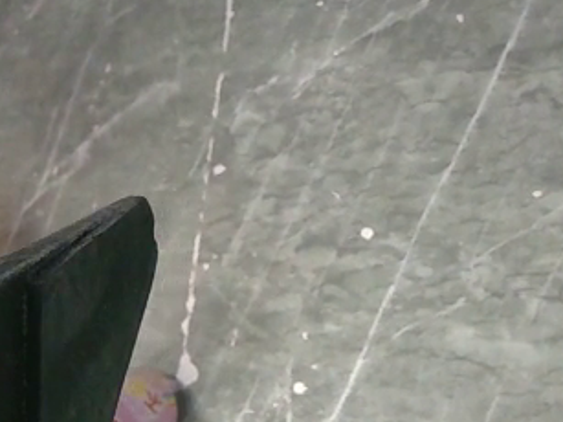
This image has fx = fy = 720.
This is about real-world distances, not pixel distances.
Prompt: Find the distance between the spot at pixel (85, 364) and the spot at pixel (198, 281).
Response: 34.3 centimetres or so.

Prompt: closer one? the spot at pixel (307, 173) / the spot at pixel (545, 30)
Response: Closer: the spot at pixel (545, 30)

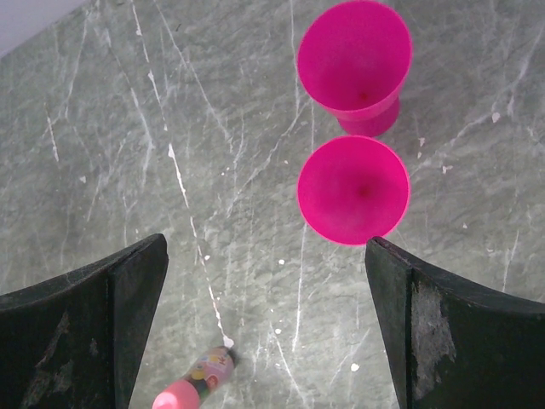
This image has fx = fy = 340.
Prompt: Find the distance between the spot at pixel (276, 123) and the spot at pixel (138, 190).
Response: 24.1 centimetres or so.

